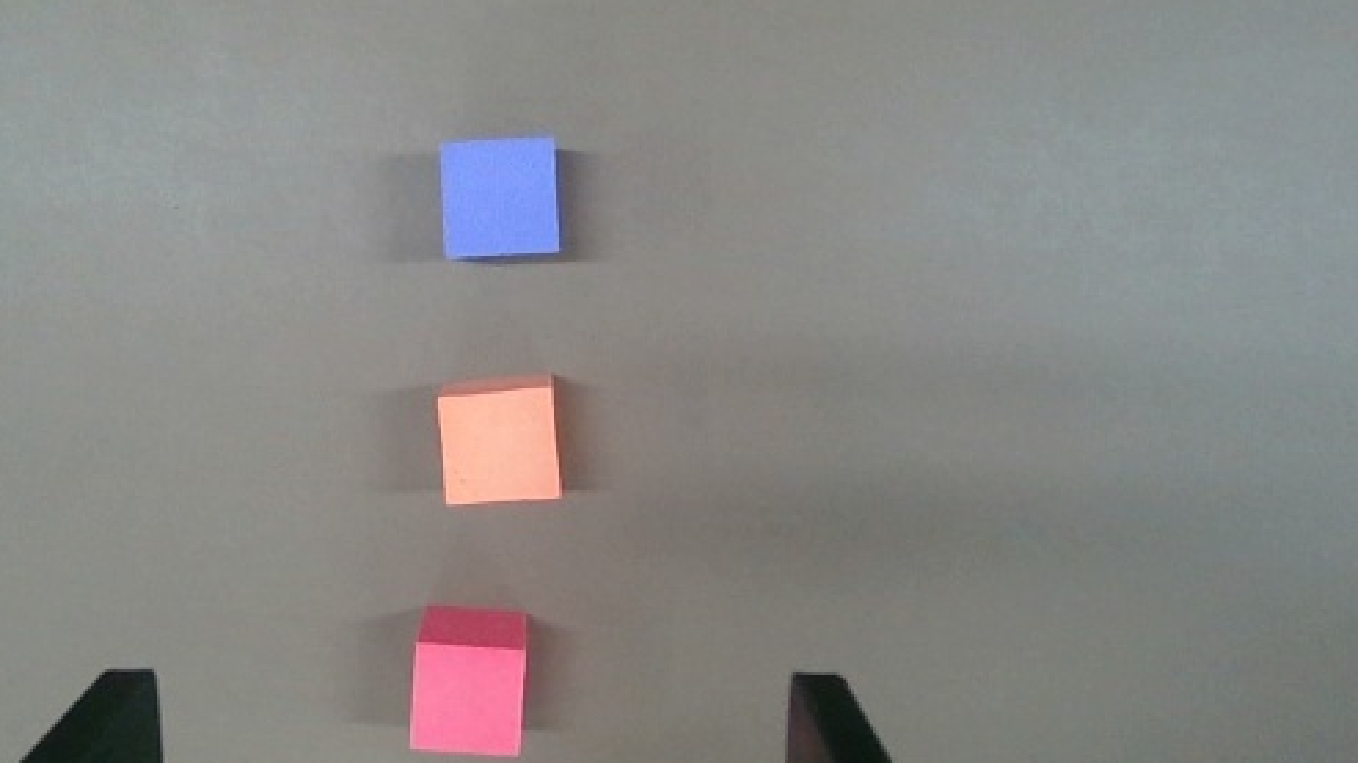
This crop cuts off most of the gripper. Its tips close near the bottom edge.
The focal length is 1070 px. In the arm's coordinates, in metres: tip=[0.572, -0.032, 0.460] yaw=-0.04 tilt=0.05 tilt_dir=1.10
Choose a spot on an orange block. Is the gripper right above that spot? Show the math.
Orange block: pixel (497, 422)
Going straight down, the gripper lands at: (507, 414)
Error right in the picture ≈ -0.006 m
Error up in the picture ≈ -0.004 m
Picture right, in the arm's axes = (cos(yaw), sin(yaw)) = (cos(-0.04), sin(-0.04)) = (0.999, -0.040)
Picture up, in the arm's axes = (-sin(yaw), cos(yaw)) = (0.040, 0.999)
Move = error right * picture right + error up * picture up = -0.006 * (0.999, -0.040) + (-0.004) * (0.040, 0.999) = (-0.006, -0.004) m
Target = tip + move = (0.572, -0.032) + (-0.006, -0.004) = (0.566, -0.036) m
Distance to move = sqrt((-0.006)^2 + (-0.004)^2) = 0.007 m
Lined up (within 0.02 m)? 0.007 < 0.02, so yes
